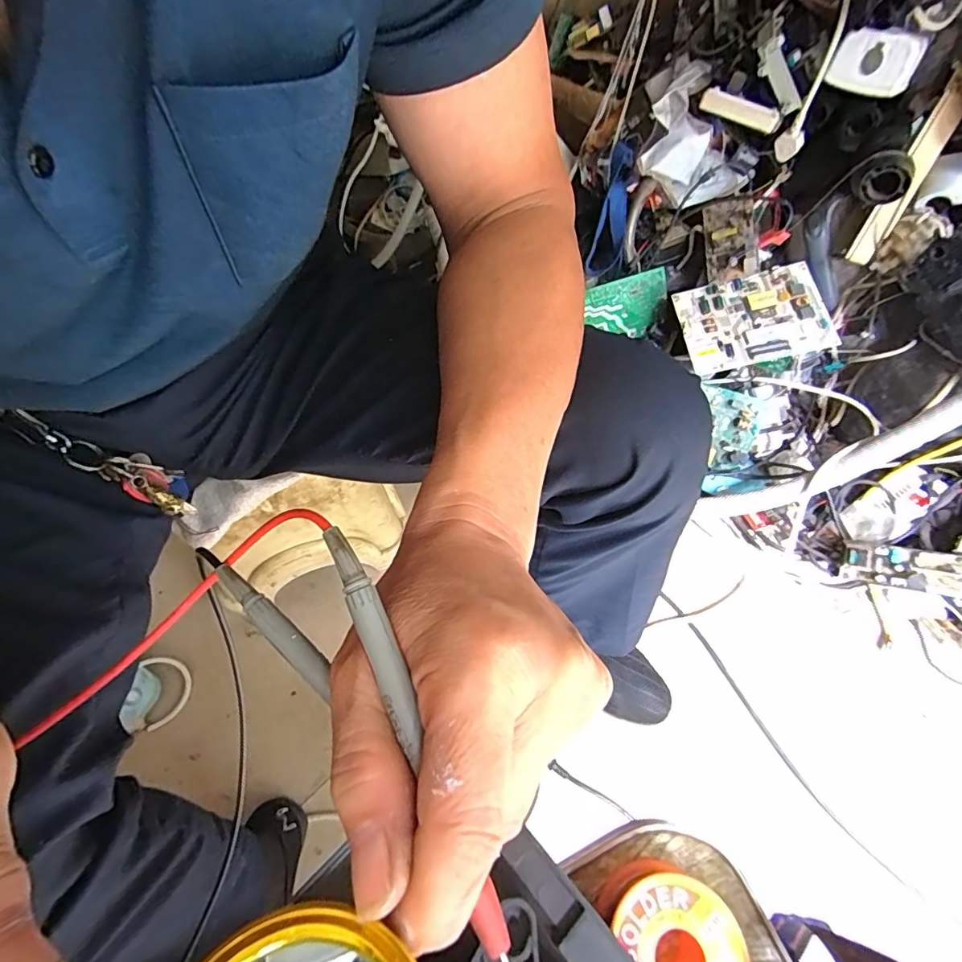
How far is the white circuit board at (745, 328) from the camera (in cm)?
74.3
